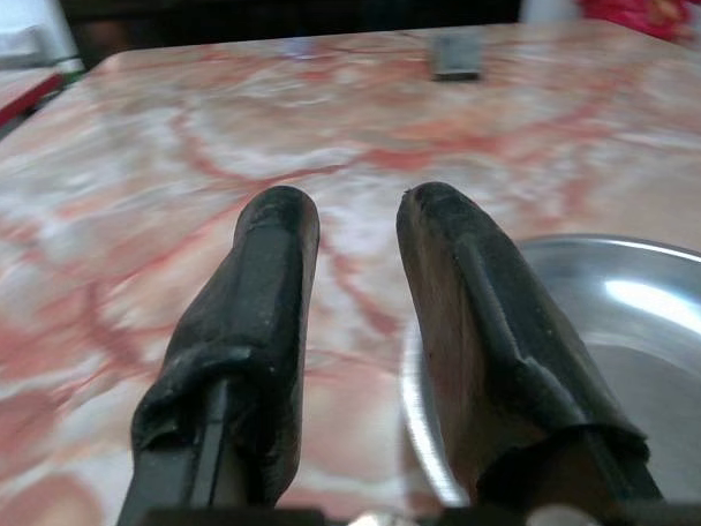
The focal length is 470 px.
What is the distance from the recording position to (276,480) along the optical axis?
7.3 cm

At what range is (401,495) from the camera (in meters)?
0.169

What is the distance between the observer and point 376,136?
42.4 cm

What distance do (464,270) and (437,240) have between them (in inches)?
0.45

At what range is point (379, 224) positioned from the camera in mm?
309

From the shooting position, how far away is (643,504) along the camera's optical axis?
0.059 metres

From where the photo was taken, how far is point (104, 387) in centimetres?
21.7

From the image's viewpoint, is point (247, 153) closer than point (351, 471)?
No

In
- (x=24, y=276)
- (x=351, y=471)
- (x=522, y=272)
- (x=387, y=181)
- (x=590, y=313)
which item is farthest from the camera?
(x=387, y=181)

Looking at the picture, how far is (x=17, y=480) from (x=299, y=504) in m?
0.113

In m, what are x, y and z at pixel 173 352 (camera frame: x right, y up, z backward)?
(-0.027, -0.013, -0.070)

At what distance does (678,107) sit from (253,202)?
1.647 feet

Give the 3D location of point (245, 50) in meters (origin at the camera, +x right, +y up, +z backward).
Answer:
(-0.182, 0.368, -0.801)

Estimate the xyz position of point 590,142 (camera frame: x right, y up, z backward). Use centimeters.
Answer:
(20.3, 10.2, -39.4)

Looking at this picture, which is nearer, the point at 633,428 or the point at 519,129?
the point at 633,428

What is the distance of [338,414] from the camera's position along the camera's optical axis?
0.198 meters

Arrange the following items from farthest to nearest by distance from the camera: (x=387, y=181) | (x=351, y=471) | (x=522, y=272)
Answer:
1. (x=387, y=181)
2. (x=351, y=471)
3. (x=522, y=272)

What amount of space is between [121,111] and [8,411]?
425mm

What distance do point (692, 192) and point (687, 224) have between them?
0.055m

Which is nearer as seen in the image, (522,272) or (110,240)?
(522,272)

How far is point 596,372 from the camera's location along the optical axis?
0.070 m

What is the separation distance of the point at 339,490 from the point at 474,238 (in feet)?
0.446

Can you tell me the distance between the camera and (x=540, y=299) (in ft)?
0.210
